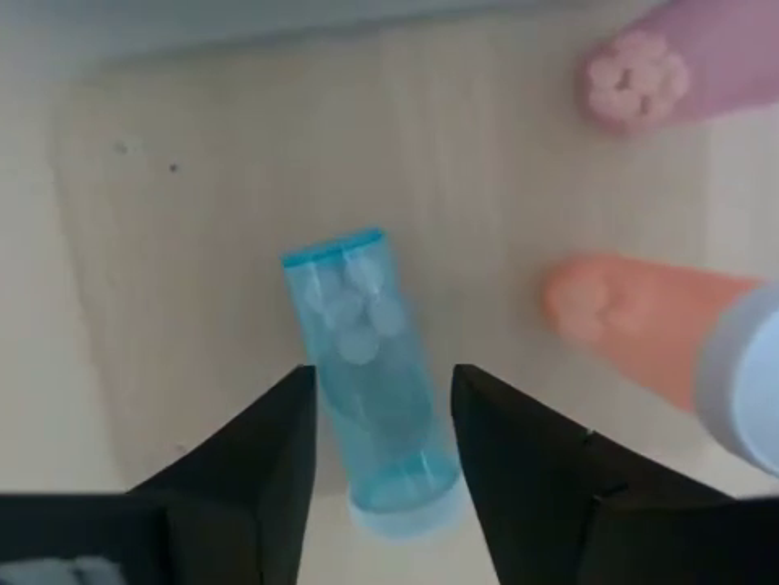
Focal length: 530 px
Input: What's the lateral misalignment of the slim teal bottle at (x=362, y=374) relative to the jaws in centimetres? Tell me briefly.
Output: From here, 0.4 cm left.
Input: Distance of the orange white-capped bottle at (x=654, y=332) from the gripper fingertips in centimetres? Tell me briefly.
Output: Around 5.0 cm to the orange white-capped bottle at (x=654, y=332).
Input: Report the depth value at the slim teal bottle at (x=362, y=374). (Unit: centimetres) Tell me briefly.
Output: Around 11.7 cm.
